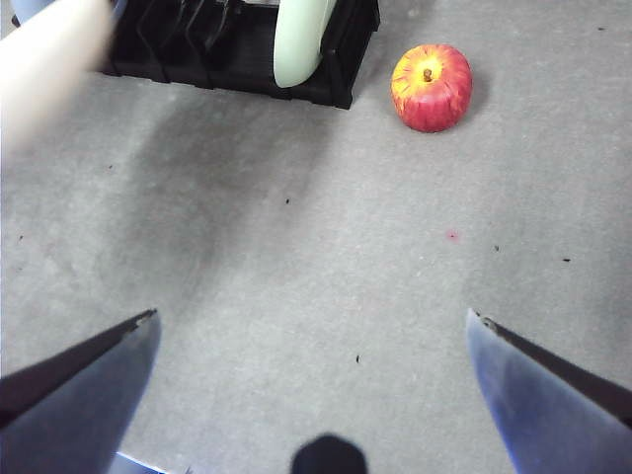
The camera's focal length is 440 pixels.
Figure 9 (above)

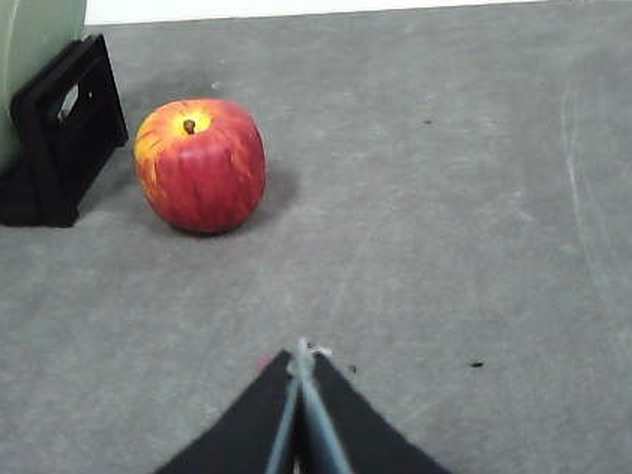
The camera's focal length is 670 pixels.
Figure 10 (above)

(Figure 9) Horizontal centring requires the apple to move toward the left.
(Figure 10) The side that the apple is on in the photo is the left.
